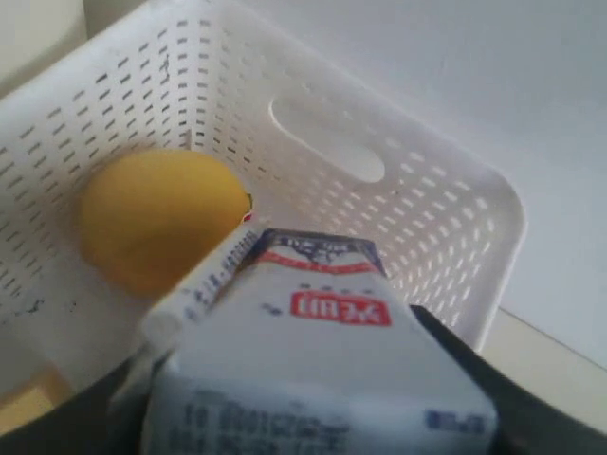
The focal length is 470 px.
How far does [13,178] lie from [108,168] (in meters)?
0.03

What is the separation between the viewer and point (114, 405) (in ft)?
0.24

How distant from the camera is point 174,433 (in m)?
0.06

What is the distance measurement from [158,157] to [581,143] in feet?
0.47

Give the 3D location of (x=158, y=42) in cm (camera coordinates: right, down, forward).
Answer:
(-5.1, -6.0, 17.0)

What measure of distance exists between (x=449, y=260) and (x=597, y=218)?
52 millimetres

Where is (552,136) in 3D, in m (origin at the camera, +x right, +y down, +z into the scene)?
(0.079, -0.023, 0.148)

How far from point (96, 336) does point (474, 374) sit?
15.1 centimetres

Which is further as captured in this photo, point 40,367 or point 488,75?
point 40,367

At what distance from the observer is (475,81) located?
146 millimetres

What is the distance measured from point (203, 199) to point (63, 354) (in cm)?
8.1

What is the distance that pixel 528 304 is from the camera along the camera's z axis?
22.2cm

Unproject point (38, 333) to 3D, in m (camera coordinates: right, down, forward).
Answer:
(-0.101, 0.048, 0.180)

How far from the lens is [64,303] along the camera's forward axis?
18.7cm

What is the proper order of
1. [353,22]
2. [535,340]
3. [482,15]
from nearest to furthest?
[482,15]
[353,22]
[535,340]

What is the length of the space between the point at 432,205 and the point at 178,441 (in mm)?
137

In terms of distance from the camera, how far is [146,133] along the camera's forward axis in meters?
0.20

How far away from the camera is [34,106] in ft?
0.44

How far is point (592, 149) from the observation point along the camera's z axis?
0.475ft

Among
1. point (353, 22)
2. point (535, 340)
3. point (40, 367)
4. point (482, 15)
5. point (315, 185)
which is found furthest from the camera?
point (535, 340)

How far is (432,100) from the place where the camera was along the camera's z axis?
0.523 ft

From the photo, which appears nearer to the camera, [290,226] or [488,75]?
[488,75]

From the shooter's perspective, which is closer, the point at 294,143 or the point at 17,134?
the point at 17,134
